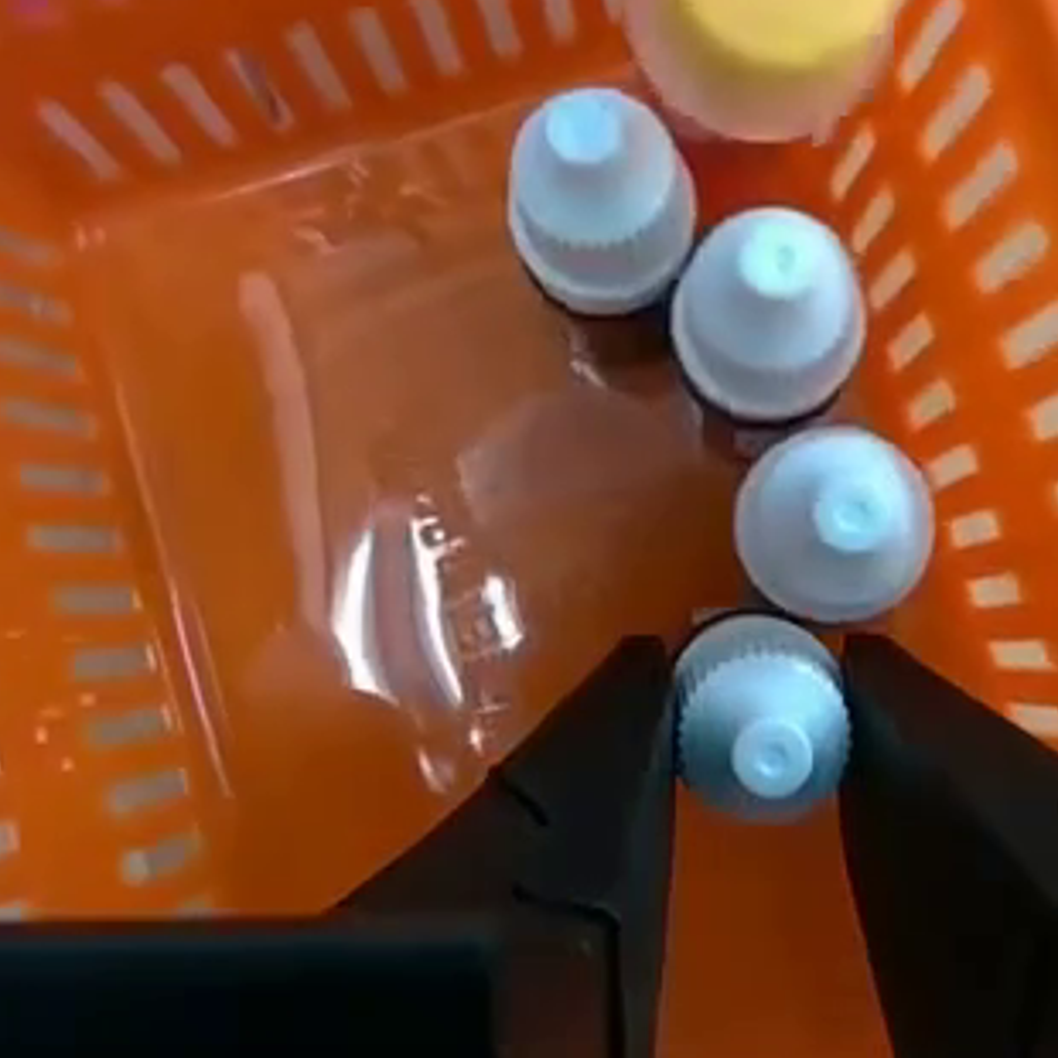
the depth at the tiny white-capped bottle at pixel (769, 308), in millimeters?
Depth: 90 millimeters.
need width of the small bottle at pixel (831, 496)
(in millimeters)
Just about 16 millimeters.
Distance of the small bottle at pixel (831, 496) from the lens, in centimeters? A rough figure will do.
9 centimeters from the camera.
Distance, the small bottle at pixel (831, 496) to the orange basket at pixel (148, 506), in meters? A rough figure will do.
I get 0.09 meters.
